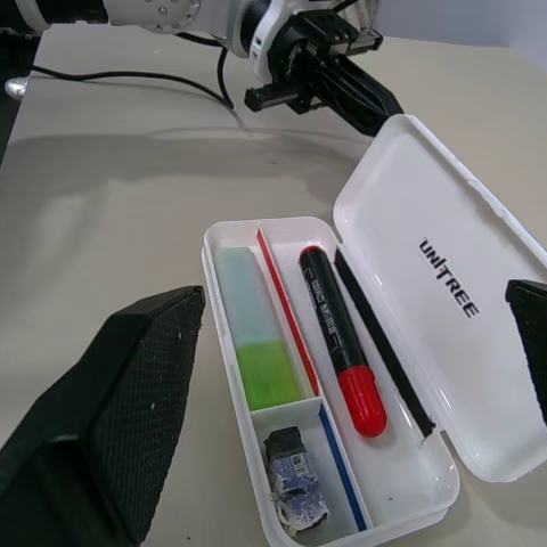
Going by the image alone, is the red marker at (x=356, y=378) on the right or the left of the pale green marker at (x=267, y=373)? Right
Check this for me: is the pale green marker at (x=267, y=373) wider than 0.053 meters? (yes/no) No
